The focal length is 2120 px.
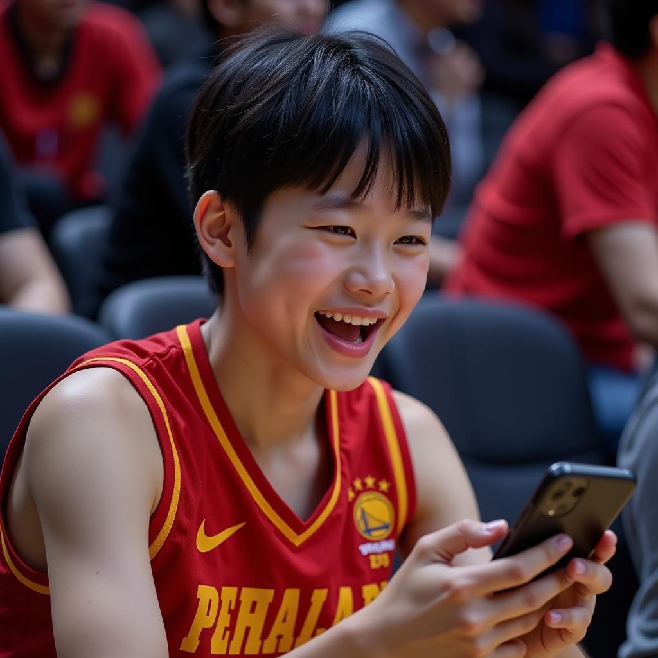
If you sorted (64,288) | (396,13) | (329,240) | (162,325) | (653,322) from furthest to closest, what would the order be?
(396,13), (64,288), (653,322), (162,325), (329,240)

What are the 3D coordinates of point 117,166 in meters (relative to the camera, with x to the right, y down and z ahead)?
(-0.90, -0.69, 9.01)

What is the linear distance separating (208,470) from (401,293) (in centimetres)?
28

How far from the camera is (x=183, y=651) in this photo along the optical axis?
212 cm

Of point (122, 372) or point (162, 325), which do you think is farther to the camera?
point (162, 325)

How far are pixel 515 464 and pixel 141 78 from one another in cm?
414

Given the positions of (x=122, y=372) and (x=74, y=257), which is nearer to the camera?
(x=122, y=372)

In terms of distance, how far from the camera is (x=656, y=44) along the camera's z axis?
4.63 m

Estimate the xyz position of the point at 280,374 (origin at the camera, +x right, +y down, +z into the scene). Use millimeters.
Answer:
(-54, 51, 2369)

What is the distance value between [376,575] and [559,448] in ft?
5.48

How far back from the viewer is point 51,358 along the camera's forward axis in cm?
288

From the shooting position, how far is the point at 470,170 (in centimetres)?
908

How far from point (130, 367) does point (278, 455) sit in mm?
308

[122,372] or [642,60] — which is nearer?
[122,372]

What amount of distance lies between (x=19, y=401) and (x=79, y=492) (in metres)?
0.85

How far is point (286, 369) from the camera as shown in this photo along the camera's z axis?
2.36m

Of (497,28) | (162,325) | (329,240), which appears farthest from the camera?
(497,28)

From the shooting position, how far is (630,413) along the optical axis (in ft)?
14.4

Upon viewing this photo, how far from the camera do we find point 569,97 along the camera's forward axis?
4.57 metres

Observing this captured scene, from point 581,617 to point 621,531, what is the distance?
5.56 feet

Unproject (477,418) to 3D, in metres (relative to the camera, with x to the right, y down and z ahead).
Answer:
(0.28, 0.17, 3.99)

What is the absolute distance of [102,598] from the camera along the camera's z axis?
1881 millimetres

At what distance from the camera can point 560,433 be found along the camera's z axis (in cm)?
411
